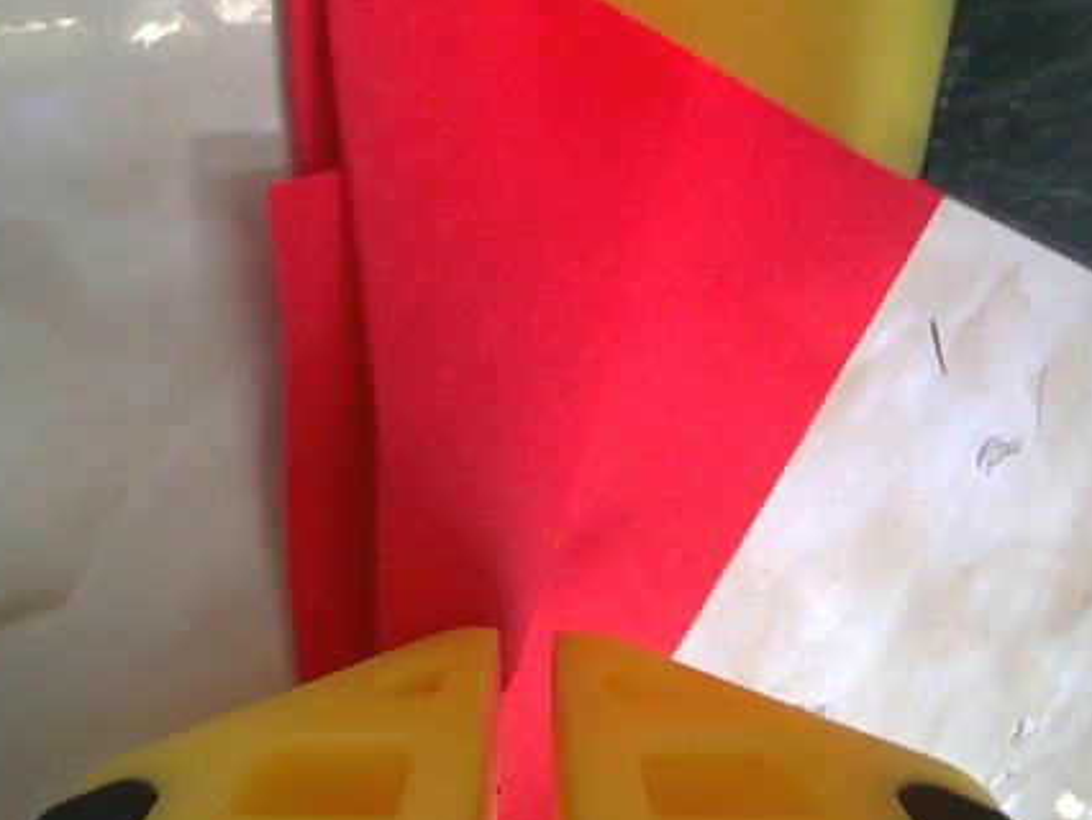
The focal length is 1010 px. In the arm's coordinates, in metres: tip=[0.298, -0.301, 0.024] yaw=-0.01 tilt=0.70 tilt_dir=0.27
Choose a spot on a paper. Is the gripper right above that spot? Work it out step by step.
Paper: pixel (565, 278)
Spot straight below the gripper: (503, 658)
Error right in the image ≈ 0.008 m
Error up in the image ≈ 0.036 m
Image right, in the arm's axes = (cos(yaw), sin(yaw)) = (cos(-0.01), sin(-0.01)) = (1.000, -0.010)
Image up, in the arm's axes = (-sin(yaw), cos(yaw)) = (0.010, 1.000)
Move = error right * image right + error up * image up = 0.008 * (1.000, -0.010) + 0.036 * (0.010, 1.000) = (0.008, 0.036) m
Goal = tip + move = (0.298, -0.301) + (0.008, 0.036) = (0.306, -0.265) m
Distance to move = sqrt(0.008^2 + 0.036^2) = 0.037 m
Lined up (within 0.02 m)? 0.037 >= 0.02, so no
